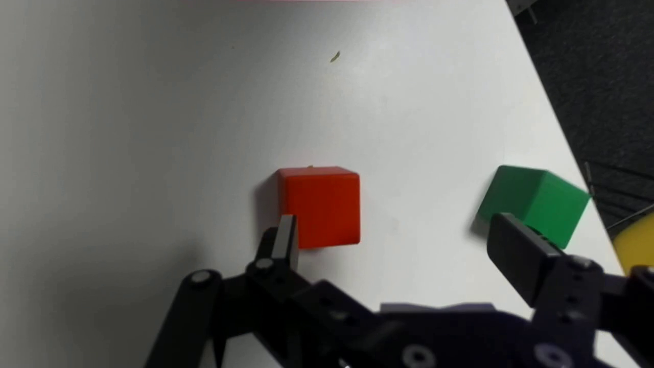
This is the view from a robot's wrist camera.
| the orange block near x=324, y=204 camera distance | 0.23 metres |
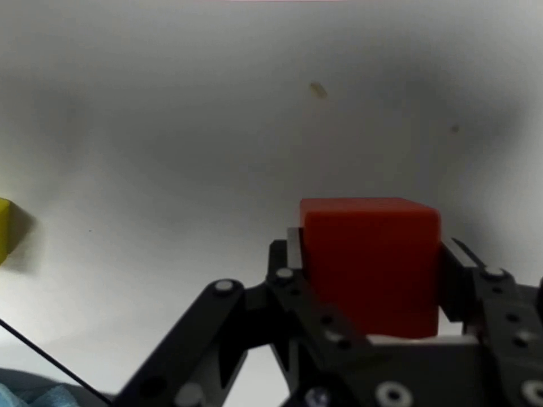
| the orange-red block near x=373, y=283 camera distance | 0.15 metres |
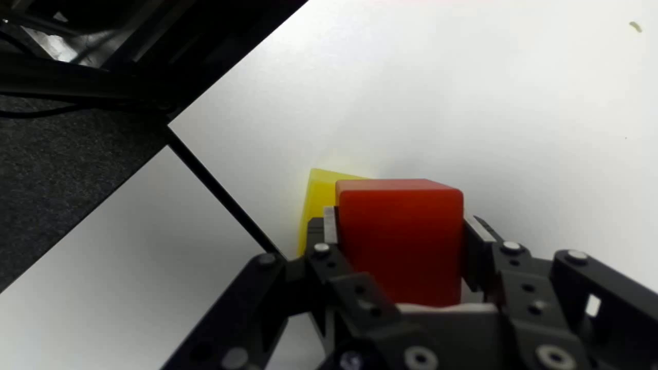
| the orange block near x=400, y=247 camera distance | 0.15 metres |
